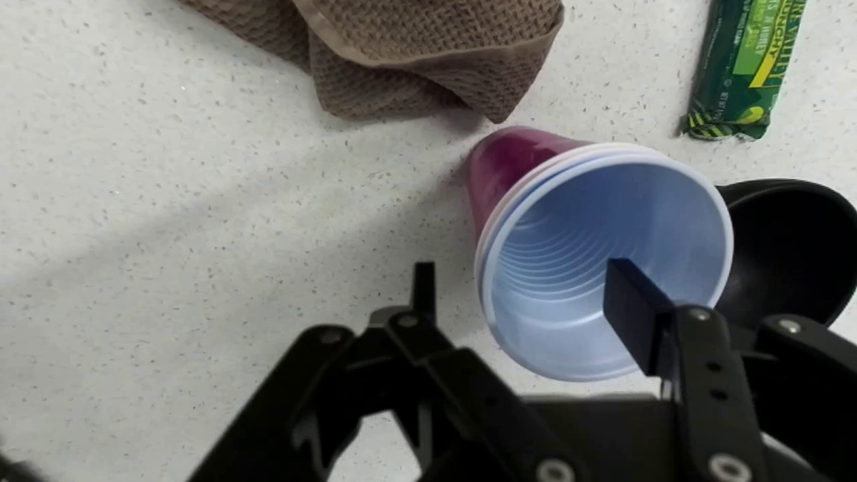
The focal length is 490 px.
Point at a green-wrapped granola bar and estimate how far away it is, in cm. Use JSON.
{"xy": [751, 34], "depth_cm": 25.6}
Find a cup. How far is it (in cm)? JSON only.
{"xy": [581, 203], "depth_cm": 24.0}
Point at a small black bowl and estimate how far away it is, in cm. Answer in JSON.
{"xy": [793, 275], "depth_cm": 30.2}
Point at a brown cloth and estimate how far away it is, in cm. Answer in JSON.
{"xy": [400, 55], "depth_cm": 21.5}
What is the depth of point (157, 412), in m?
0.34
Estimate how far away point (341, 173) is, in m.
0.29
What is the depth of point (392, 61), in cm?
20.1
